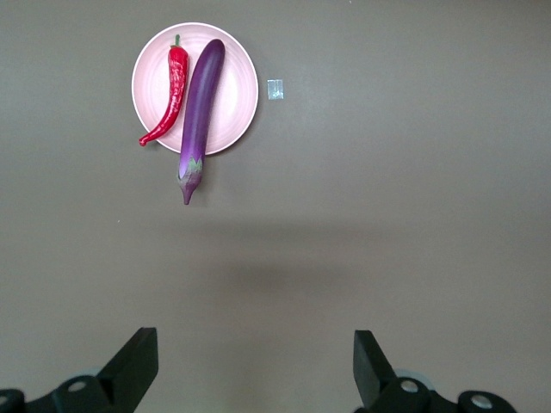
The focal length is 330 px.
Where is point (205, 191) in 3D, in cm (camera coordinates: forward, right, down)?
(56.1, -12.2, -3.2)

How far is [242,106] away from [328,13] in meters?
0.193

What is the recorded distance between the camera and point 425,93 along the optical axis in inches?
20.51

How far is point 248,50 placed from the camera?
522mm

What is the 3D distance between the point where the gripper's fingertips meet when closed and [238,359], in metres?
0.498

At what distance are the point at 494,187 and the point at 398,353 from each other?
330 millimetres

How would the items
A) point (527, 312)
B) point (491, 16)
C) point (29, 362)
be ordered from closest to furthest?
1. point (491, 16)
2. point (527, 312)
3. point (29, 362)

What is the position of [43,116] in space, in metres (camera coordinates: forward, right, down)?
(0.549, -0.390, -0.156)

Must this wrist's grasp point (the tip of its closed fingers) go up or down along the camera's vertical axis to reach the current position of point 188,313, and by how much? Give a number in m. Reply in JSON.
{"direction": "down", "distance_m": 0.124}

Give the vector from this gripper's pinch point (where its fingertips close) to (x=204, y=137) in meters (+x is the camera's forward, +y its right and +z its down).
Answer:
(0.345, -0.102, -0.174)

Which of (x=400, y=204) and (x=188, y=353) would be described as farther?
(x=188, y=353)

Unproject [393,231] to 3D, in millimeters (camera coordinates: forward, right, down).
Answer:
(560, 193, 36)

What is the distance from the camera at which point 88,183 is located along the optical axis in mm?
566

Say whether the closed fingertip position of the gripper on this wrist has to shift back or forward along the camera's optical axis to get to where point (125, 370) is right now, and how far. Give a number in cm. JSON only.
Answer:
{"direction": "back", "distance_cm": 4.6}

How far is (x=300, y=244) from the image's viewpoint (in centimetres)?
57.0

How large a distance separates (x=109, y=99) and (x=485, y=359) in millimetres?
788

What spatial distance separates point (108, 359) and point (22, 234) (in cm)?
27.5

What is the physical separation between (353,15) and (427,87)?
0.159 meters

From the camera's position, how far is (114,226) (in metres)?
0.577

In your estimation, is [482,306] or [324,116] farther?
[482,306]

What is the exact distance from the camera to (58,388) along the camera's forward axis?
10.4cm

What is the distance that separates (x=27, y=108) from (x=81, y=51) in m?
0.134

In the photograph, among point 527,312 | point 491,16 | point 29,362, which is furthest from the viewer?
point 29,362

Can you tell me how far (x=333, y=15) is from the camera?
1.668 ft

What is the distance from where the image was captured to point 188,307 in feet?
1.957

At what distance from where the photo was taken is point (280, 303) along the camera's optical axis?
589 millimetres

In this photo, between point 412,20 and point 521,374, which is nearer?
point 412,20
